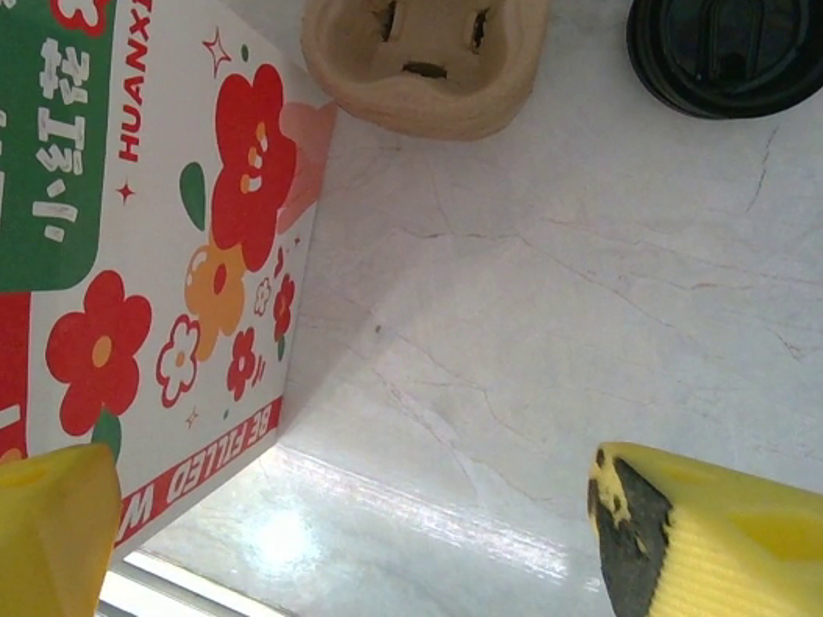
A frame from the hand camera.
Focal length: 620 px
If the white paper bag at 85,180 were shoved to the left across the picture, would it head toward the middle or the edge?
=> the edge
If you push the white paper bag at 85,180 toward the centre of the photo, on which side of it are you, left or right?
=> left
Suppose a pointer is wrongly resting on the black lid instead of the pulp cup carrier. To fix it, should it slide left or right in the picture?
=> left
Does nudging the pulp cup carrier on its right side, as the camera sees it, move it closer or farther, relative to the black lid?
=> farther
